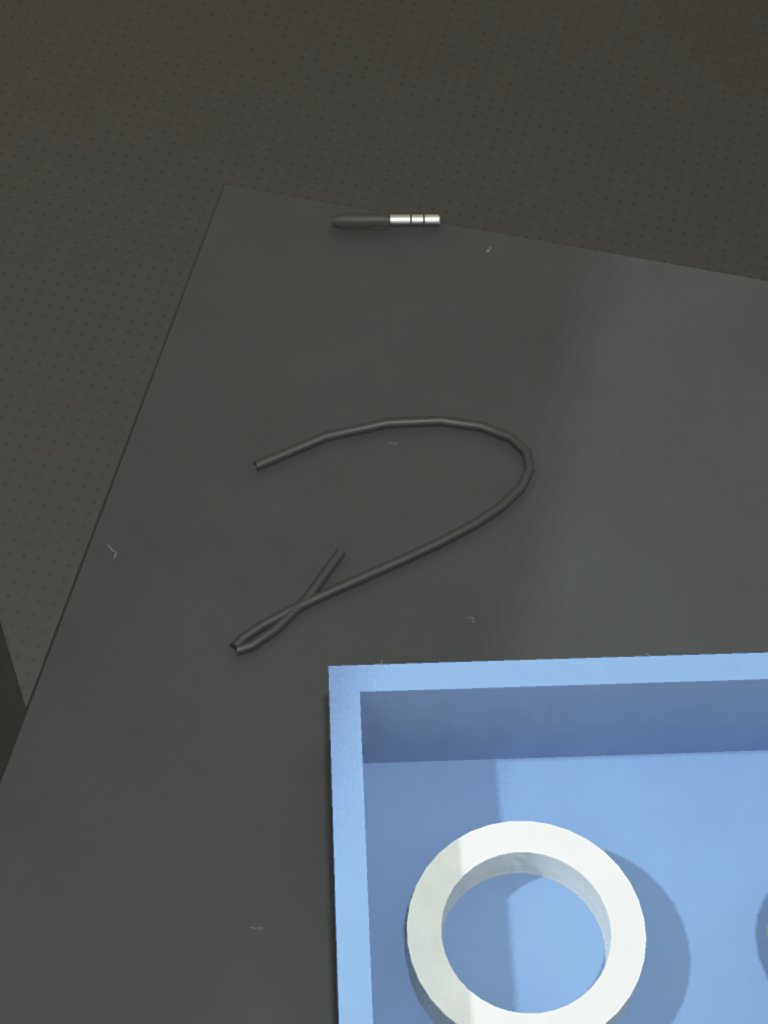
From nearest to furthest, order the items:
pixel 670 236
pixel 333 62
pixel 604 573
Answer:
pixel 604 573 → pixel 670 236 → pixel 333 62

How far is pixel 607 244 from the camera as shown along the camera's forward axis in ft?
7.188

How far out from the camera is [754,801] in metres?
0.921

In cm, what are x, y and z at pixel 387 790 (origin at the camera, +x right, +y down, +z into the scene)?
(0.2, 13.3, 92.2)

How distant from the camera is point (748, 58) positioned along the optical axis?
2364 millimetres

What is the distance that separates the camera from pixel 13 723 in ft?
5.896

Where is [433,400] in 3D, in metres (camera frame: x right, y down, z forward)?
(0.027, -0.061, 1.058)

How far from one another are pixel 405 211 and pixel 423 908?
1450 millimetres

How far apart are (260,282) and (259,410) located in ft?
0.301

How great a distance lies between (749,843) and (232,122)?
1.556 metres

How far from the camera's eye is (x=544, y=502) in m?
1.021

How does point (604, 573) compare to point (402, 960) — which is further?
point (604, 573)

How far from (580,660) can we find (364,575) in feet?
0.493

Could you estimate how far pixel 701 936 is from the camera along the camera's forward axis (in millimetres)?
883

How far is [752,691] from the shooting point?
0.886 meters

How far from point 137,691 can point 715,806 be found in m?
0.287

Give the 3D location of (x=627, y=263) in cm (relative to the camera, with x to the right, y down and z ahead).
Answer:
(14.1, -14.4, 111.5)

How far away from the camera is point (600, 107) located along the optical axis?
231.4cm

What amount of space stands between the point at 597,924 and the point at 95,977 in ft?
0.755

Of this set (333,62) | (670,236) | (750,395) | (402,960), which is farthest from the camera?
(333,62)

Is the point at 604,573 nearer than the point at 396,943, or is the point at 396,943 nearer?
the point at 396,943

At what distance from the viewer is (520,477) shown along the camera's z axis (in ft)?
3.363

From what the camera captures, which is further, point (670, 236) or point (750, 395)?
point (670, 236)
